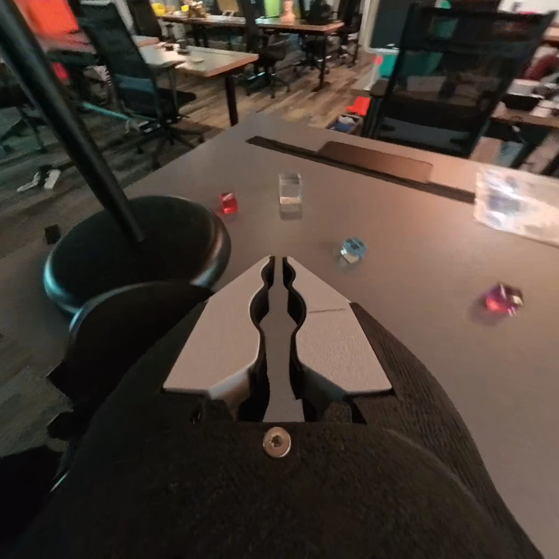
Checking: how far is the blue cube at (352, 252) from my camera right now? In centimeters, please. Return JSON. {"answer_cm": 34.2}
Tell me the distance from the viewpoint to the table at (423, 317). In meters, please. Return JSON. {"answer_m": 0.292}
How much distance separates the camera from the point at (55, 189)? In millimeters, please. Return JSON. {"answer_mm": 1954}
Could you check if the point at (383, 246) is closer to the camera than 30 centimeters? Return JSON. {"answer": false}
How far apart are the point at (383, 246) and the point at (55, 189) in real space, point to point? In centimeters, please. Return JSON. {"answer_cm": 266.7}
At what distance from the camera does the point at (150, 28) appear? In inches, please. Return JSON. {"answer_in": 149.8}
